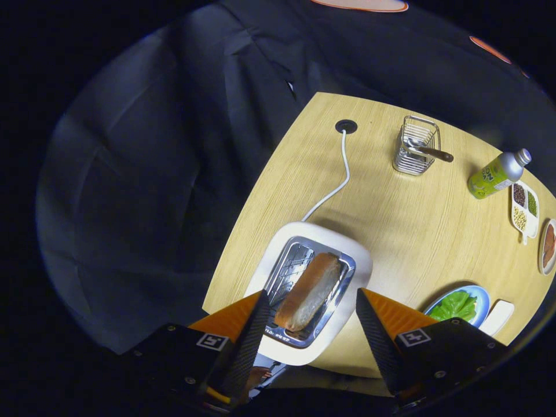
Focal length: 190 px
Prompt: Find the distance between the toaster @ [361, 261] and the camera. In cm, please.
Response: 18.4

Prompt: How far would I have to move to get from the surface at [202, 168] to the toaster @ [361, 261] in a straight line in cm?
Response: 66.0

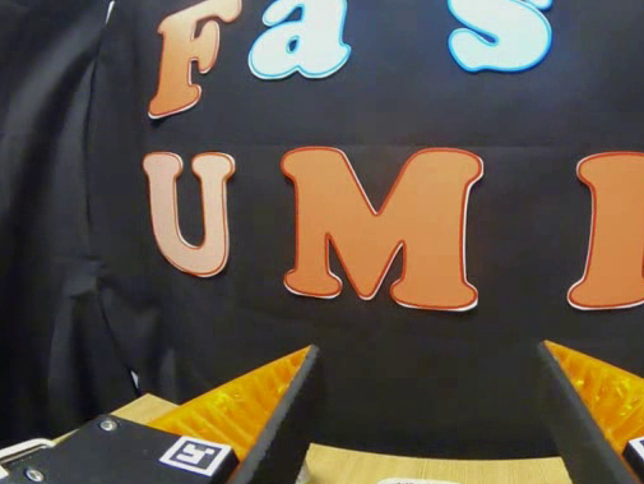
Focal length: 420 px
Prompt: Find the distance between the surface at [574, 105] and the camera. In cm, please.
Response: 55.1

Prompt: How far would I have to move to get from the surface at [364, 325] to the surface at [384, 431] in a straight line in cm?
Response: 28.6

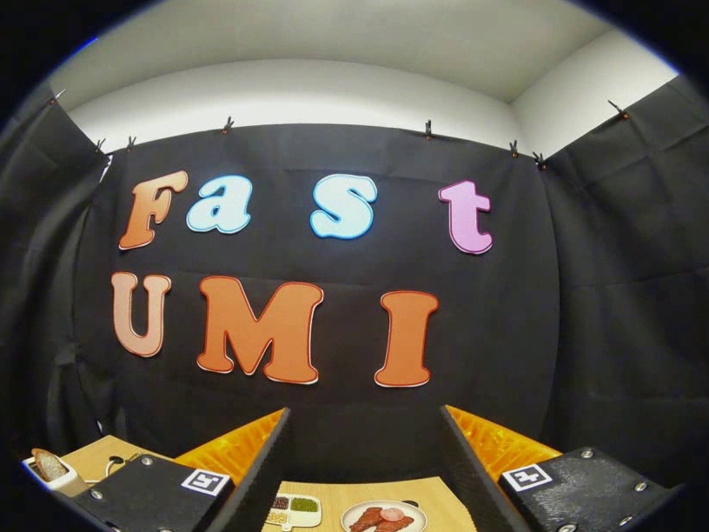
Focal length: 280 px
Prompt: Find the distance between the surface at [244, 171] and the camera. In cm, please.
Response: 89.0

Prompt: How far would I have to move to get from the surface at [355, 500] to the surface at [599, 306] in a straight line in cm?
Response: 95.7

